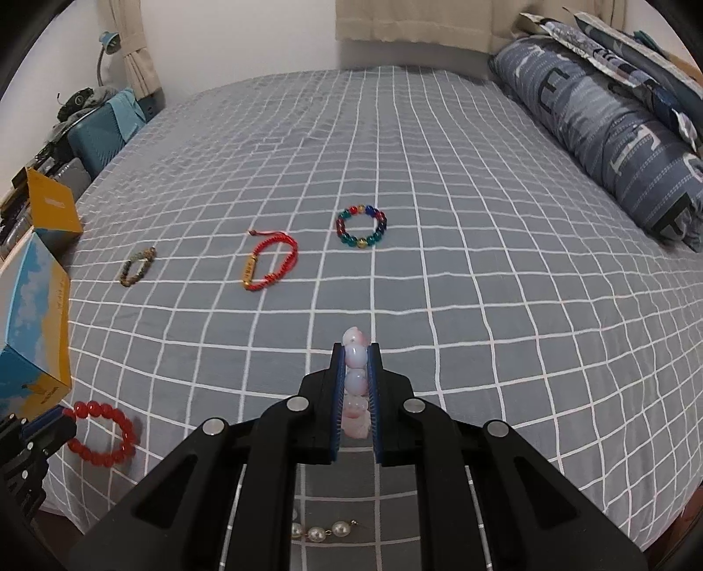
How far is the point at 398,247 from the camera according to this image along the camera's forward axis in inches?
10.84

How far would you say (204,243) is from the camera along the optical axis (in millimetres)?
292

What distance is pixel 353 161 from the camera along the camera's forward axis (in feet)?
1.362

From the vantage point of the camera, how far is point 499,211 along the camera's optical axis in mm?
321

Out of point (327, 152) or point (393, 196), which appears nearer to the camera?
point (393, 196)

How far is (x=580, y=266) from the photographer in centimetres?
25.2

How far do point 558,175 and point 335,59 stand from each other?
878mm

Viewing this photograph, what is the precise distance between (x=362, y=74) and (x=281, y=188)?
0.723 metres

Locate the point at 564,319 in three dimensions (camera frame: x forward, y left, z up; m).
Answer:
(0.212, -0.205, -0.033)

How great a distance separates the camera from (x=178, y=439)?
15.7 cm

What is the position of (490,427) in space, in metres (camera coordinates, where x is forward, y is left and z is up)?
(0.060, -0.035, -0.038)

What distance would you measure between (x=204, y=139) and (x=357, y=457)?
2.521 feet

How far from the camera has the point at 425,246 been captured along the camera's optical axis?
27.6 centimetres

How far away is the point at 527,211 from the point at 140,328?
50.7 cm

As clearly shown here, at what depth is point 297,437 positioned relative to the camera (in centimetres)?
6.3

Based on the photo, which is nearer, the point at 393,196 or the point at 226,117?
the point at 393,196

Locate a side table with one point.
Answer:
(53, 145)

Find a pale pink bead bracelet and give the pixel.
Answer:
(356, 382)

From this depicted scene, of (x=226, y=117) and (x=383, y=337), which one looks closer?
(x=383, y=337)
